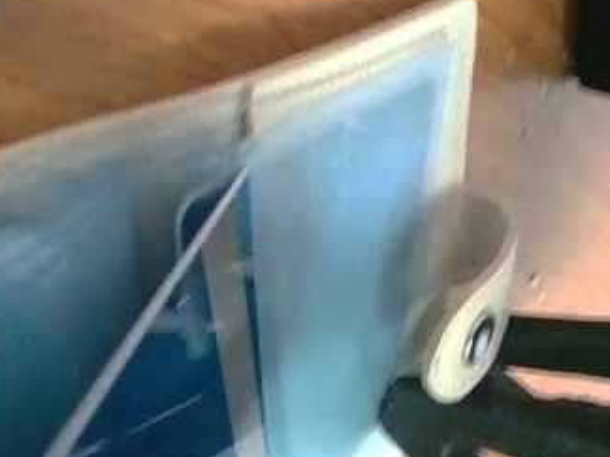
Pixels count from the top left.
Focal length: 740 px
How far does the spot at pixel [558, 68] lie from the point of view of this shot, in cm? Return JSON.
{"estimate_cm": 17.3}
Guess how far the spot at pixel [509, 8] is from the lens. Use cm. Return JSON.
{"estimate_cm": 14.4}
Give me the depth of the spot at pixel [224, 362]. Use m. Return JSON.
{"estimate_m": 0.095}
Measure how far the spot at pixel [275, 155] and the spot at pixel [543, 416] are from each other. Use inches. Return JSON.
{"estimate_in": 2.7}
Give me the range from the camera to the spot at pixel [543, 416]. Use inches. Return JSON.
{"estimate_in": 4.8}
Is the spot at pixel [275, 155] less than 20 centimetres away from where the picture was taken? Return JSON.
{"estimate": true}
